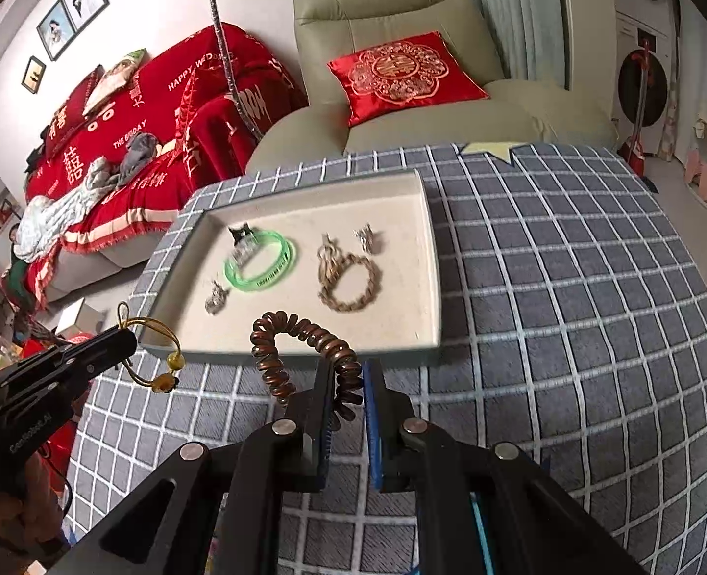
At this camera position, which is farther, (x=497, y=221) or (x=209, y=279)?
(x=209, y=279)

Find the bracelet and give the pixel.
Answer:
(156, 355)

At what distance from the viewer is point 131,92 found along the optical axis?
1043mm

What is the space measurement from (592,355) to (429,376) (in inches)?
5.31

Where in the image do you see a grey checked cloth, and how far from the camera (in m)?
(575,301), 0.206 m

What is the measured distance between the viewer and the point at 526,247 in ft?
0.82

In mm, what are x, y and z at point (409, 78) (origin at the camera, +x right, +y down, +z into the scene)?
(165, -601, 706)

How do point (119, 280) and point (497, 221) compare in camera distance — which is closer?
point (497, 221)

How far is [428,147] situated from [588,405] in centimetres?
38.0

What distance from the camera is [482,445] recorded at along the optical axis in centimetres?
16.6

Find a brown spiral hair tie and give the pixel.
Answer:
[301, 346]

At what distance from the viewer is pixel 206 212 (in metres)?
0.37

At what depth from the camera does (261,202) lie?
0.36 m

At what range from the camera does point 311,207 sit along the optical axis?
0.36 metres

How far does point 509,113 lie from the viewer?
59.0 centimetres

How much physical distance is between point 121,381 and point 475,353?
38.3 cm

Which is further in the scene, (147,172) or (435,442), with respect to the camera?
(147,172)

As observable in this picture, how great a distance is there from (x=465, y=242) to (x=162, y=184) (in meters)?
1.09

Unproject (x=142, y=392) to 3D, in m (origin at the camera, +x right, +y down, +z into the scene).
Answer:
(-0.230, 0.114, 0.255)

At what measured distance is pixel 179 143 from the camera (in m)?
0.91
